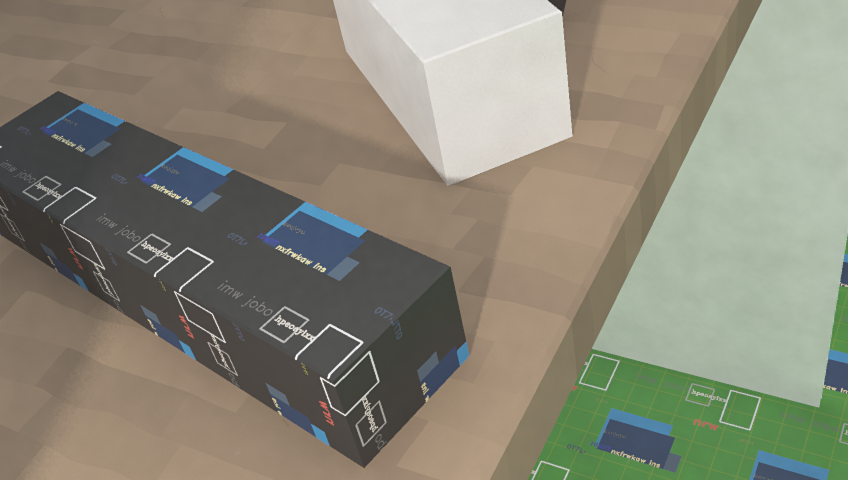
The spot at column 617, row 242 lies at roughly 317 millimeters from the camera.
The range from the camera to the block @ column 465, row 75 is 320 millimeters.
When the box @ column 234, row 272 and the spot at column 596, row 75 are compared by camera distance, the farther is the spot at column 596, row 75.
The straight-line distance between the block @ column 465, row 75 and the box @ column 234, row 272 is 104 millimeters.
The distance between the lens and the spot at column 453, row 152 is 336 millimeters.
